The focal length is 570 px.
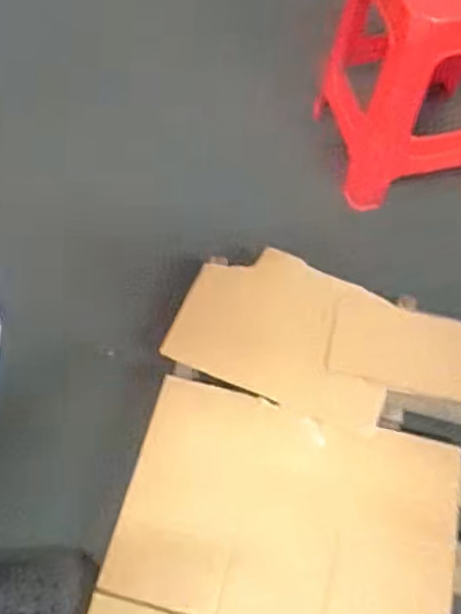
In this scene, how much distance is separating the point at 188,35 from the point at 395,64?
2.617ft

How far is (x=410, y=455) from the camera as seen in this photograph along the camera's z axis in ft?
3.24

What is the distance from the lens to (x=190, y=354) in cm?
113.2

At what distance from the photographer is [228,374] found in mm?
1107

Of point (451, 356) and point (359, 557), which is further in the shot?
point (451, 356)

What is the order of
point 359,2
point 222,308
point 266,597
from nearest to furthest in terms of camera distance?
1. point 266,597
2. point 222,308
3. point 359,2

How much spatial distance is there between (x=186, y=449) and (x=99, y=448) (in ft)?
0.84

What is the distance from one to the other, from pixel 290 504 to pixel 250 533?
0.277 ft

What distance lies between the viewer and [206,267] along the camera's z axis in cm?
119.8

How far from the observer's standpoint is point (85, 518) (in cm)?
113.6

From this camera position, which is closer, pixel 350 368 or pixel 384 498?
pixel 384 498

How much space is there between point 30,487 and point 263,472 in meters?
0.48

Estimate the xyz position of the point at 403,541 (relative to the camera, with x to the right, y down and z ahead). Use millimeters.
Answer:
(281, 381, 931)

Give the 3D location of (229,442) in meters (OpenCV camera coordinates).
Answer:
(-0.002, 0.248, 1.047)

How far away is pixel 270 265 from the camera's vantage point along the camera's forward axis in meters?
1.18

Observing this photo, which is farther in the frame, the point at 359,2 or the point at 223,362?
the point at 359,2

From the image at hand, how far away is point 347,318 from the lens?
3.681 ft

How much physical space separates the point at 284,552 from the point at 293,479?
12.0 cm

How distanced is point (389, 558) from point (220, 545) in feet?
0.91

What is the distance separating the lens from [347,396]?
1.05 meters

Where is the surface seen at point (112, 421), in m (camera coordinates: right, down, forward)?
(-0.251, 0.244, 1.221)

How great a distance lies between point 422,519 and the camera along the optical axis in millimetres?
938

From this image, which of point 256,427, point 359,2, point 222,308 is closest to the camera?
point 256,427
